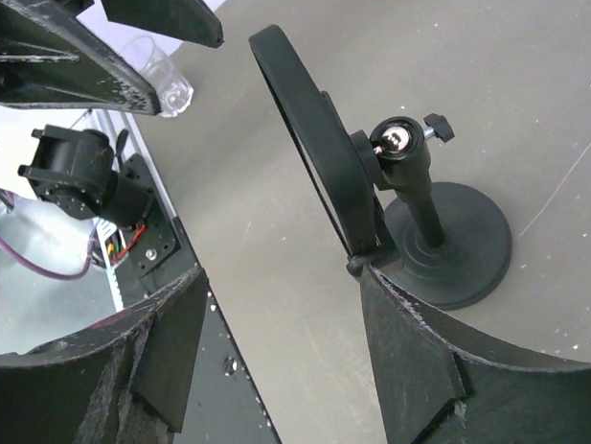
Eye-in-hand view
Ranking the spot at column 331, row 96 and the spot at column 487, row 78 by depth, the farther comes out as the spot at column 331, row 96.
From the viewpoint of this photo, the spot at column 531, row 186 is 12 in away.
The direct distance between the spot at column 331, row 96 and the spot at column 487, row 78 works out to 6 in.
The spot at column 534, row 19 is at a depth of 14 in.
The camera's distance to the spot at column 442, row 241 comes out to 12 in.
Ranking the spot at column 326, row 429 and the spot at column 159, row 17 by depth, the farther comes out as the spot at column 326, row 429.
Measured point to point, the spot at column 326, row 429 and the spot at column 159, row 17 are 13 in apart.
